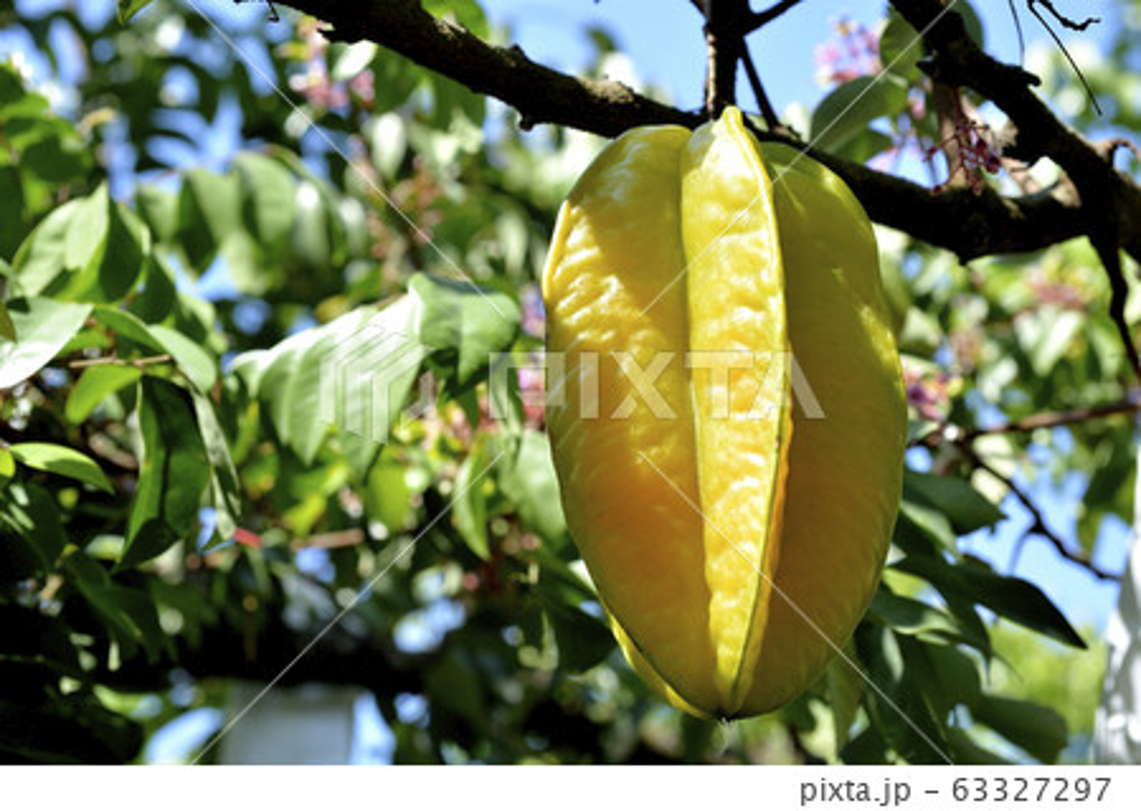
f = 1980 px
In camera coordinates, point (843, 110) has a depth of 0.519 m.
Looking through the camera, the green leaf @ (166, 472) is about 0.499 m away.
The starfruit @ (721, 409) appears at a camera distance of 0.393 m.
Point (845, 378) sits 0.400 m from the camera.
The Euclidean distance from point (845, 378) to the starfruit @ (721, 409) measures 0.027 m.
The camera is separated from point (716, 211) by 0.407 m.
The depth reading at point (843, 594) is 0.392 m.
